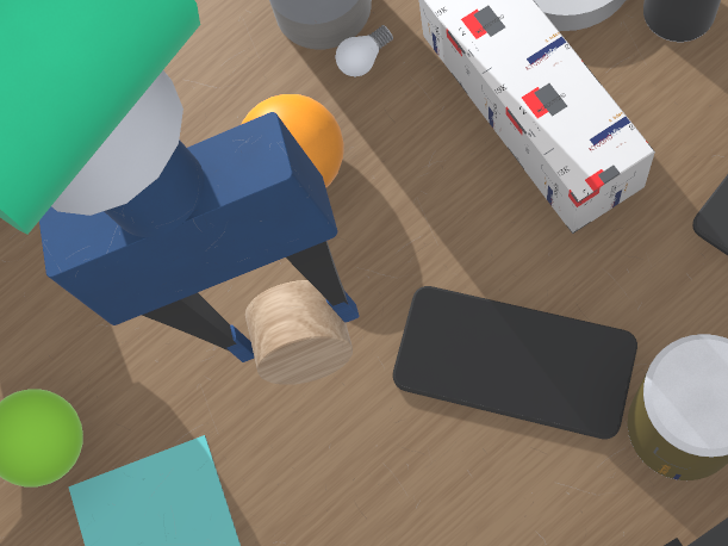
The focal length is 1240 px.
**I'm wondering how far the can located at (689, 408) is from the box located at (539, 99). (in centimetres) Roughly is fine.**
24 centimetres

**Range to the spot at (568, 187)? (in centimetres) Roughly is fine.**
83 centimetres

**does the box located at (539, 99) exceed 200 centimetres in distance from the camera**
no

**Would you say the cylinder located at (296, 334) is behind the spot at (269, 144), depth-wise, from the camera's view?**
yes

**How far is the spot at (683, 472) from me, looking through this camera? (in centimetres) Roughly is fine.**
79 centimetres

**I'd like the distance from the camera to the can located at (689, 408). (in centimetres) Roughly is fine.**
73 centimetres

